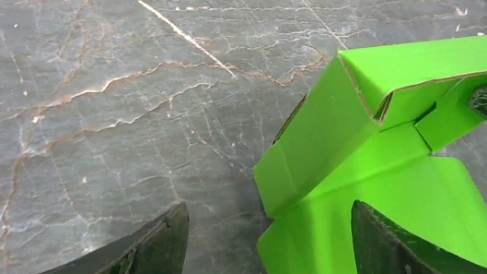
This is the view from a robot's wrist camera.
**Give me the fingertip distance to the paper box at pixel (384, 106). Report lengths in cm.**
Around 6.7 cm

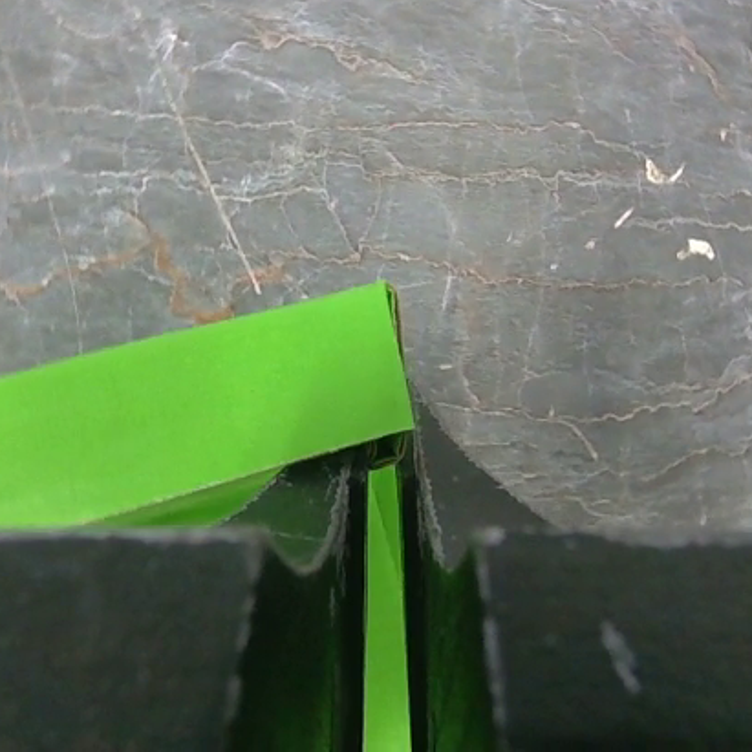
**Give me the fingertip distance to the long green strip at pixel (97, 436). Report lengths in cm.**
Around 6.6 cm

